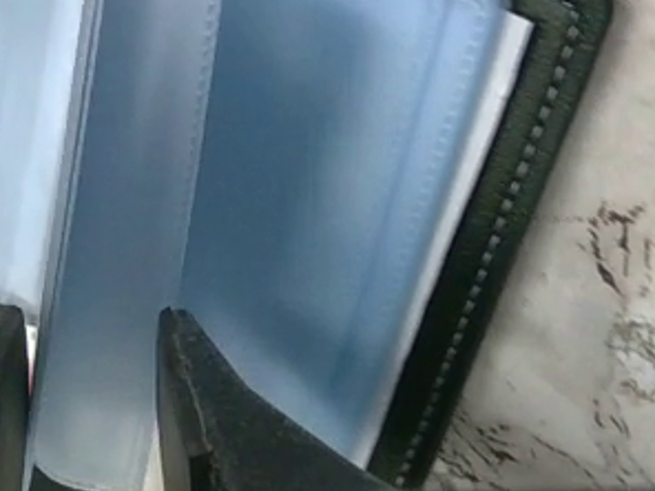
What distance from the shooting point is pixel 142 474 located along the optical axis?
18.8 cm

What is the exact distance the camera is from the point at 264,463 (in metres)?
0.086

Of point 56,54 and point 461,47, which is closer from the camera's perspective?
point 461,47

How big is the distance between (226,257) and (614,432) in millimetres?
67

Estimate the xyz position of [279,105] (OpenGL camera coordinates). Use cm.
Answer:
(-0.8, 2.4, -16.3)

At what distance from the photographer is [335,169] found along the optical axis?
16.1cm

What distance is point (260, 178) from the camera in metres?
0.167

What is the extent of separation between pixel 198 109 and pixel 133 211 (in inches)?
0.85

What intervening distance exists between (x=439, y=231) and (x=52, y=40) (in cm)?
7.9

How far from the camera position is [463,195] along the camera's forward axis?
0.153 m

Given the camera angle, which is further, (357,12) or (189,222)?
(189,222)

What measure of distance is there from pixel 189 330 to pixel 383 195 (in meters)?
0.044

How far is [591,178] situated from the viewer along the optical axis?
14.8 centimetres

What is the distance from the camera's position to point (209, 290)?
0.177 metres

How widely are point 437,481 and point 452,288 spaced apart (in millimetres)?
38

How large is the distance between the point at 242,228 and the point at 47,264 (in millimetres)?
43

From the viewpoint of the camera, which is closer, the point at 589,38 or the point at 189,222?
the point at 589,38

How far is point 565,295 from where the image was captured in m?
0.155

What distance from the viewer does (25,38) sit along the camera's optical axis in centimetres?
17.7

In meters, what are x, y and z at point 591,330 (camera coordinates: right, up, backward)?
(0.038, -0.012, -0.154)

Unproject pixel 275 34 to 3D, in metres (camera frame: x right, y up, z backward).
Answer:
(-0.009, 0.035, -0.160)
